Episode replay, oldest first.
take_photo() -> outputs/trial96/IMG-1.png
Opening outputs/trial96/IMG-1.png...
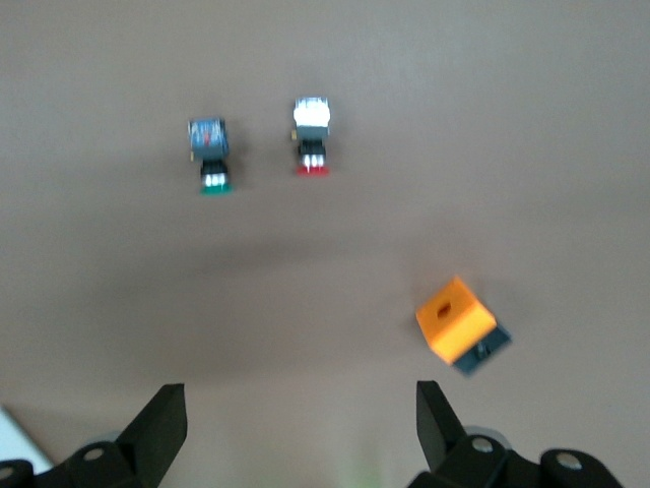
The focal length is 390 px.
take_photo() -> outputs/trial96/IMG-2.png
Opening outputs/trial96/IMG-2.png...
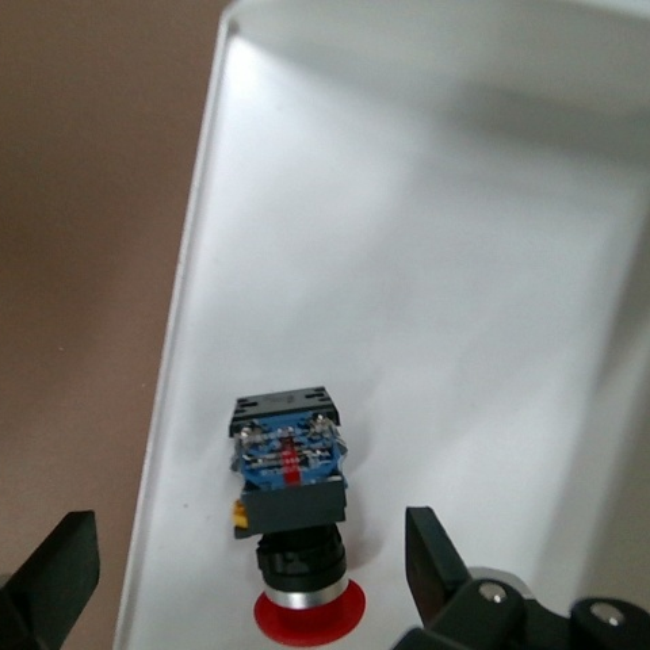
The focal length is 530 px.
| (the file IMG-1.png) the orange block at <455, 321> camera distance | 43.1 centimeters |
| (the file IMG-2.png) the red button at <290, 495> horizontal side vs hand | Right |
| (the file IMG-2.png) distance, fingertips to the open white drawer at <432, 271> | 12.6 centimeters |
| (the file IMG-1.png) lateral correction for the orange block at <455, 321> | Right |
